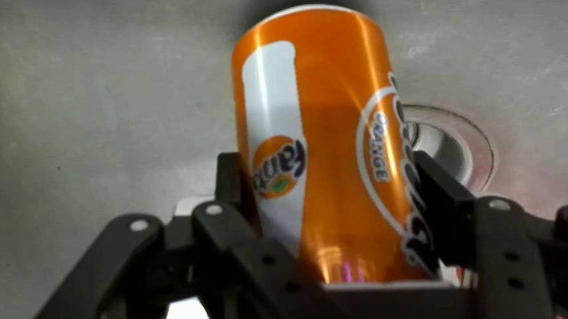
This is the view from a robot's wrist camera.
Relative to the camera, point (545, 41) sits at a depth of 0.19m.
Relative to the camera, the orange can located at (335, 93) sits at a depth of 0.14m.
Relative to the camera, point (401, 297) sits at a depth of 0.10m.
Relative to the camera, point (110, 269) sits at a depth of 0.10m.
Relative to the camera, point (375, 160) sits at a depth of 0.14m.
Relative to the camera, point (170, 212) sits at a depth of 0.26m.
